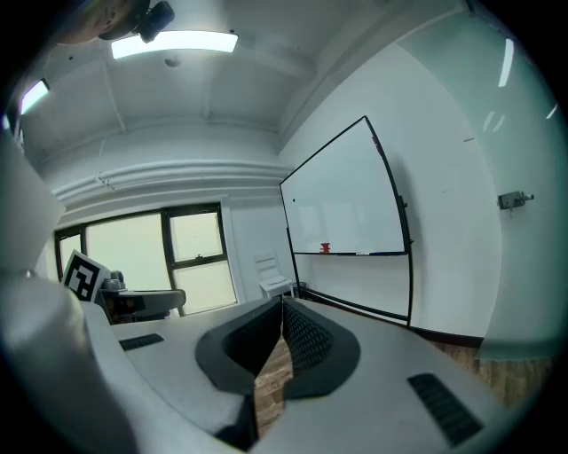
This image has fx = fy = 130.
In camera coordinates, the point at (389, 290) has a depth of 0.929 m.
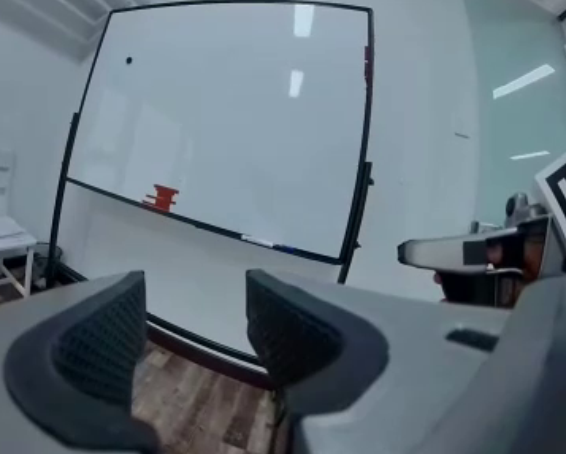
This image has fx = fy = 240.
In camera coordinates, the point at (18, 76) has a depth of 0.615 m.
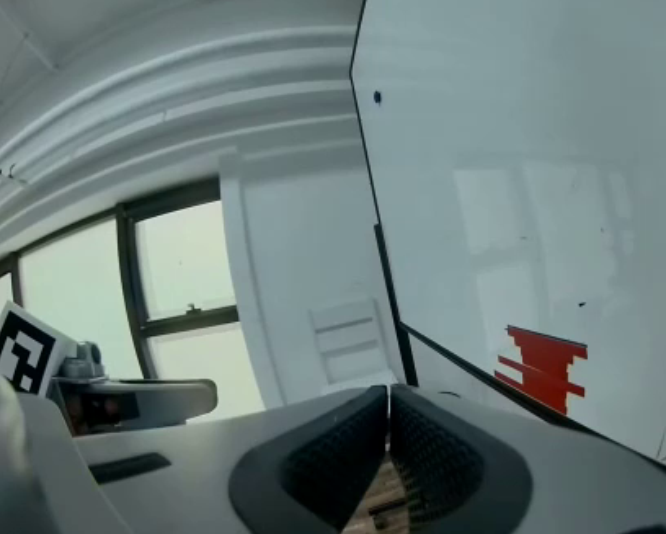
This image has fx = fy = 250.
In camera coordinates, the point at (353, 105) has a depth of 1.355 m.
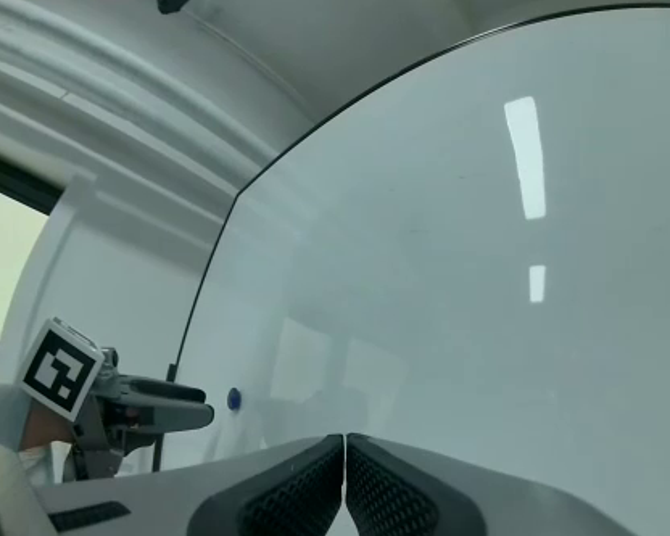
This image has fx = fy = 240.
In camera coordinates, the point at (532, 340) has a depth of 0.110 m.
